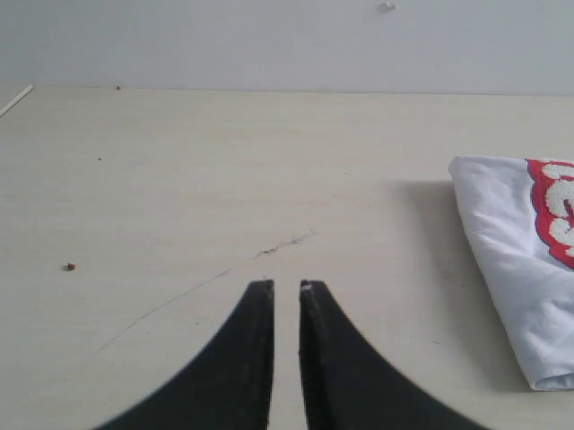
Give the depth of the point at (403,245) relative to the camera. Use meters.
0.394 m
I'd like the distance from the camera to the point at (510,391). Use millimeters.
283 mm
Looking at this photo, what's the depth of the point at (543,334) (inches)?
11.4 in
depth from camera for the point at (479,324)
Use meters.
0.326 m
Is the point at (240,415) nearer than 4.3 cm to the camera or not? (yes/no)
No
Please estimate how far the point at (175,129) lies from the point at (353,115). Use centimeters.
24.3 cm
